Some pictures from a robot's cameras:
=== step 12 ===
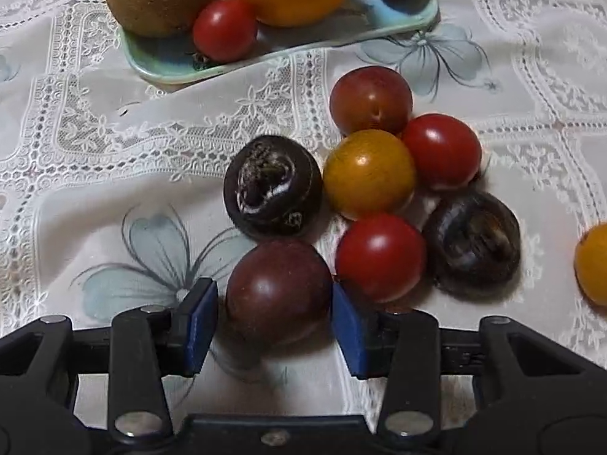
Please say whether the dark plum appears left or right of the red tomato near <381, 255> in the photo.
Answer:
left
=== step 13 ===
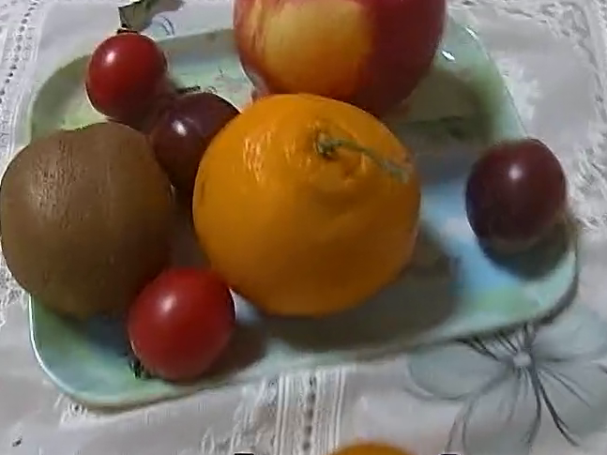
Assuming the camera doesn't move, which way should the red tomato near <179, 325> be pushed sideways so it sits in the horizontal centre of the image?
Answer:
right
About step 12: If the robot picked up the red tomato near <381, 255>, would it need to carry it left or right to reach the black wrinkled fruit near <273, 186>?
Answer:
left
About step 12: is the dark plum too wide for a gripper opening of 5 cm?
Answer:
No
